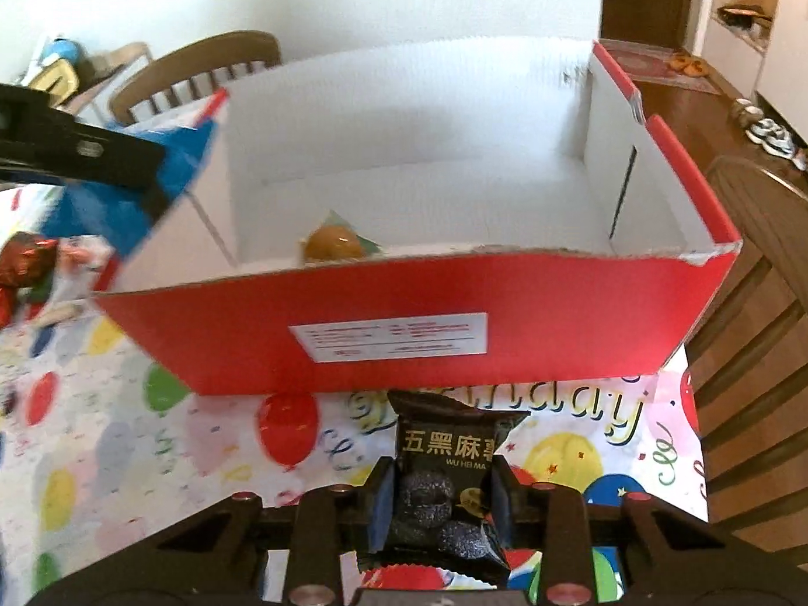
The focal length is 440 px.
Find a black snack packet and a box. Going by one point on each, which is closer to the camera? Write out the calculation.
Black snack packet: at (446, 441), depth ≈ 13.3 cm
Box: at (550, 233), depth ≈ 27.2 cm
Depths: 13.3 < 27.2
Closer to the camera: black snack packet
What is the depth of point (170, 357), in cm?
18.9
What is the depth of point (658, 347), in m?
0.189
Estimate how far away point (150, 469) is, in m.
0.215
